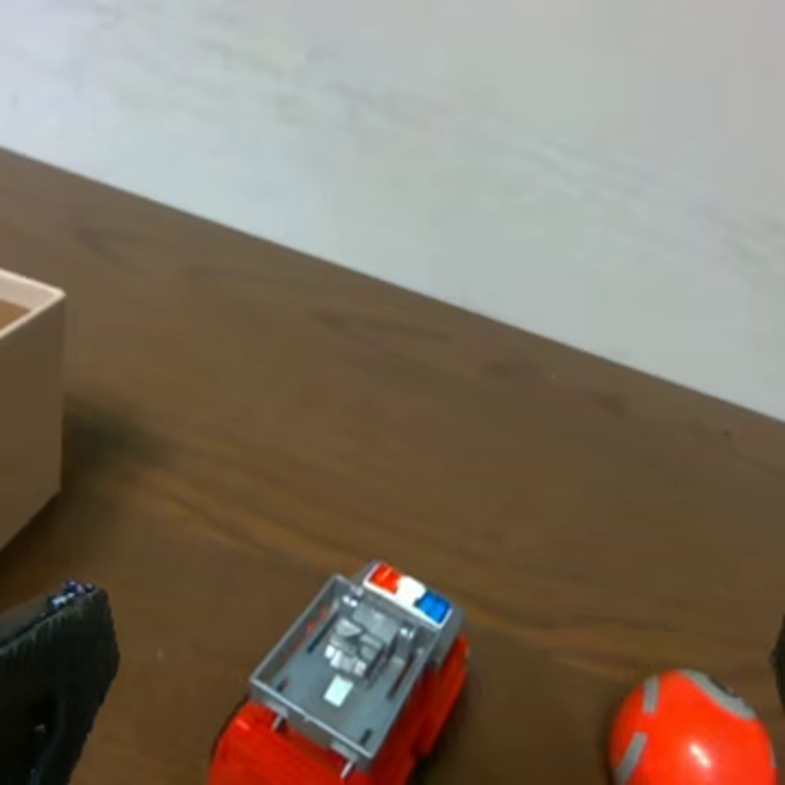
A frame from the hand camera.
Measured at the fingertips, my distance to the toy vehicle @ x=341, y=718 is 11.1 centimetres.
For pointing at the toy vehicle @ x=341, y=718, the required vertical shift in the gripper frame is down.
